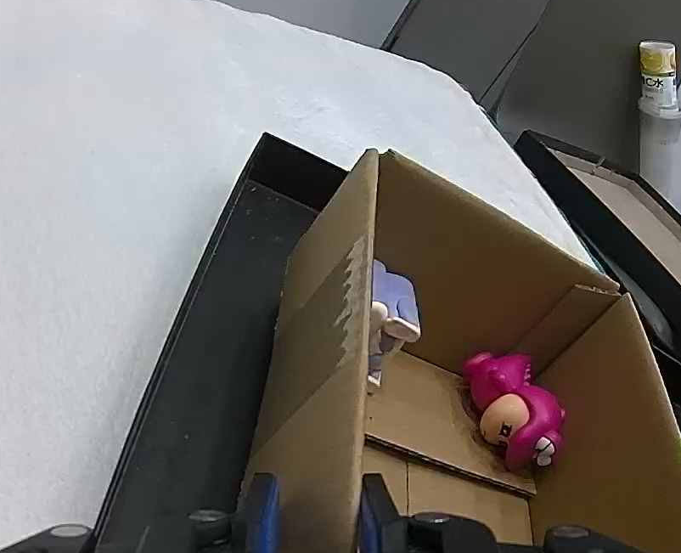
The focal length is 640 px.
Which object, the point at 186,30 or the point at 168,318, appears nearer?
the point at 168,318

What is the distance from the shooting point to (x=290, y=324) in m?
0.238

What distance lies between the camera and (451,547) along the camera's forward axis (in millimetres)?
87

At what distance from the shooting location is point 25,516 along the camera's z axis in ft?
0.598

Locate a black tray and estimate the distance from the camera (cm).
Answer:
(193,368), 26.1 cm

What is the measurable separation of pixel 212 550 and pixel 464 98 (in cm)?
68.0

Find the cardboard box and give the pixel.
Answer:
(598, 442)

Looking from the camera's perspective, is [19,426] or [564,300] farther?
[564,300]

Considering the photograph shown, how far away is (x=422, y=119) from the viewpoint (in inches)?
23.80

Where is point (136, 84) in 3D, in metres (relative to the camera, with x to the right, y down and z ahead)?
(-0.141, -0.136, 0.414)

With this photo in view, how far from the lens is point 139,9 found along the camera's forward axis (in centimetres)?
50.2

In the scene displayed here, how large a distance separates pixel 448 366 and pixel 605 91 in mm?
768

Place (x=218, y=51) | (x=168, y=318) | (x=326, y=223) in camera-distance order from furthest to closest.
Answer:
(x=218, y=51), (x=168, y=318), (x=326, y=223)

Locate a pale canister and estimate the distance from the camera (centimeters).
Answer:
(658,77), 89.5 centimeters

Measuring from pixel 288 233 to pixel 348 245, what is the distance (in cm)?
15.0

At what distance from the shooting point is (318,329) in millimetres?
203

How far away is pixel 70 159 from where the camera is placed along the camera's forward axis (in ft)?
1.069

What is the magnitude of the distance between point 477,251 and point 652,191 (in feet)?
2.805

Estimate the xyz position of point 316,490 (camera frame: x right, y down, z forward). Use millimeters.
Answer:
(-6, 52, 147)

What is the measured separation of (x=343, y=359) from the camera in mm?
173
